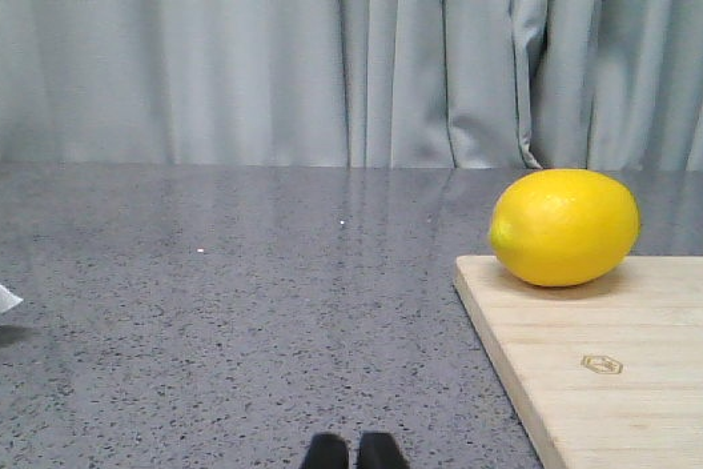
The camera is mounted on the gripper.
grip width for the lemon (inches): 3.1
